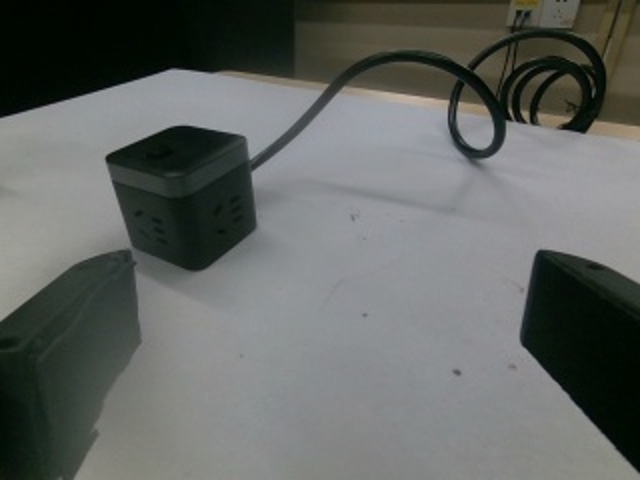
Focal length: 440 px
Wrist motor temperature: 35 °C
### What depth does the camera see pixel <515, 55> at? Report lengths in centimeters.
132.9 cm

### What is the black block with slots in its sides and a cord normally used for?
Plugging in electrical devices.

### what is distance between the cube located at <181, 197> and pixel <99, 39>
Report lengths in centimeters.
83.3 cm

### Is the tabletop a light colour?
Yes, the tabletop is whitish.

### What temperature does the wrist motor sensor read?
The wrist motor sensor reads 35 °C.

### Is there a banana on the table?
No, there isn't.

